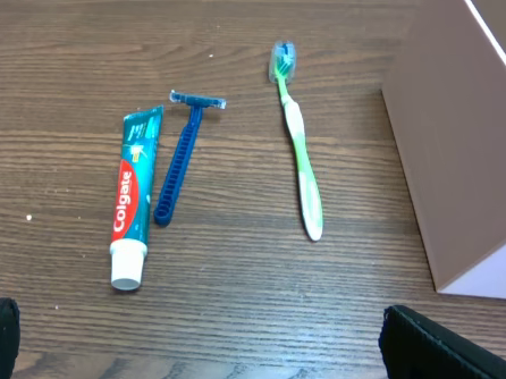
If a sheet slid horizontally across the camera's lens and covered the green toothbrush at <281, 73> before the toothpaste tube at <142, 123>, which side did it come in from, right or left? Right
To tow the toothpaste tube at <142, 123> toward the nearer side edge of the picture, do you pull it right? No
